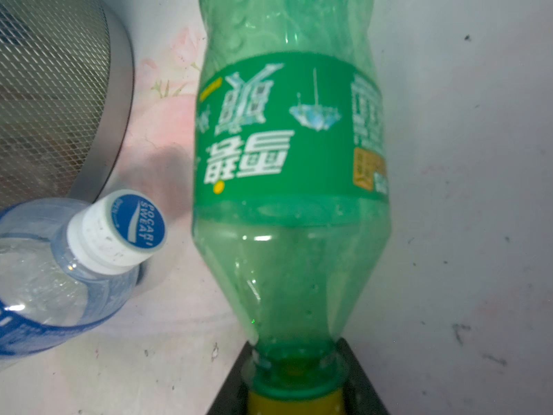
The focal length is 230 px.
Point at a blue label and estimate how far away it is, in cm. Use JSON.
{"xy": [138, 221], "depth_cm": 10.2}
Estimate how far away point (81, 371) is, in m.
0.150
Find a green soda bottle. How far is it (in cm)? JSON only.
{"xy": [306, 149], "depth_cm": 5.5}
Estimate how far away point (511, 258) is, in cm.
8.4
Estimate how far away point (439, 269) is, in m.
0.091
